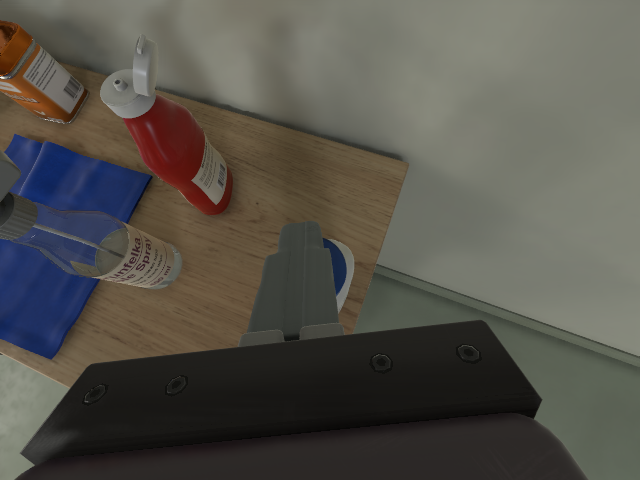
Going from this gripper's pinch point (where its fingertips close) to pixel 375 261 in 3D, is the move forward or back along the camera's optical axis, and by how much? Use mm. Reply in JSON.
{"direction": "forward", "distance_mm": 228}

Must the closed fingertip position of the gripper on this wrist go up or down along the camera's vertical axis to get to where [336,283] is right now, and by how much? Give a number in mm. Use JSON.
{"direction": "down", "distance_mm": 22}

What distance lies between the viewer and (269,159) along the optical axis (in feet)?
1.431

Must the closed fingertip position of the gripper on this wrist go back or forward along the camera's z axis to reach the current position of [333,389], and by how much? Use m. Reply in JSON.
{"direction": "back", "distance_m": 0.099}

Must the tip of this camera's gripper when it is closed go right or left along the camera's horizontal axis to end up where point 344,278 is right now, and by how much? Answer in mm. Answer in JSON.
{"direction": "right", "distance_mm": 23}

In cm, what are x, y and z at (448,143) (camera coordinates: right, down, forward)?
(17.0, -12.8, 37.6)

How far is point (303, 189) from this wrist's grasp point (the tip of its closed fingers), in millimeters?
276

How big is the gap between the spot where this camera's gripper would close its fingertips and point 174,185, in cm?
24.2

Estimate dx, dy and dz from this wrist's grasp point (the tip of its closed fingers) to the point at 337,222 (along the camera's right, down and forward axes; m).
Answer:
(0.033, -0.027, 0.247)

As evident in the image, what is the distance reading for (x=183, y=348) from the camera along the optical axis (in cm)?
36.4

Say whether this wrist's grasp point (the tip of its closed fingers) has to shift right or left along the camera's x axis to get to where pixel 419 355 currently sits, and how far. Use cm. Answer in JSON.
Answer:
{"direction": "right", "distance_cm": 2.9}

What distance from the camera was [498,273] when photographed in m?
0.736

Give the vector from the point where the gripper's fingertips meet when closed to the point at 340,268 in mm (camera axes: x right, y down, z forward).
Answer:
(20, 14, 9)

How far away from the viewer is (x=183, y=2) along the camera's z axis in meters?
0.324

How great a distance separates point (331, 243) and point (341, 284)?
2.4 centimetres

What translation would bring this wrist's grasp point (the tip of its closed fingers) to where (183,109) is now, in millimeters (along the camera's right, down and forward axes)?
(-135, -140, 146)

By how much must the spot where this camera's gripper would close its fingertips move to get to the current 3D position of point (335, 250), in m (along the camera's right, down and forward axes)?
(0.018, 0.003, 0.011)

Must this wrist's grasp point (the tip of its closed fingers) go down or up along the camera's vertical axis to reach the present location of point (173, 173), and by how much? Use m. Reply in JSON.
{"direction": "up", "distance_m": 0.073}
